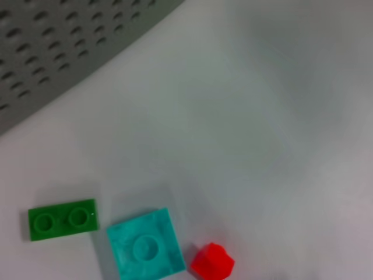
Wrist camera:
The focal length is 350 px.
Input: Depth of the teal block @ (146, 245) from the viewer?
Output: 17.7 centimeters
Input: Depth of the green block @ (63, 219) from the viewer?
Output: 17.3 centimeters
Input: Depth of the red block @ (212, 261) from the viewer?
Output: 17.5 centimeters
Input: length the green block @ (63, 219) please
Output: 3.1 centimeters
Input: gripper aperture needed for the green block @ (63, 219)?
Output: 1.5 centimeters
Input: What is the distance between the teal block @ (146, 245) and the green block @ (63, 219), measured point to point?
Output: 4.2 centimeters
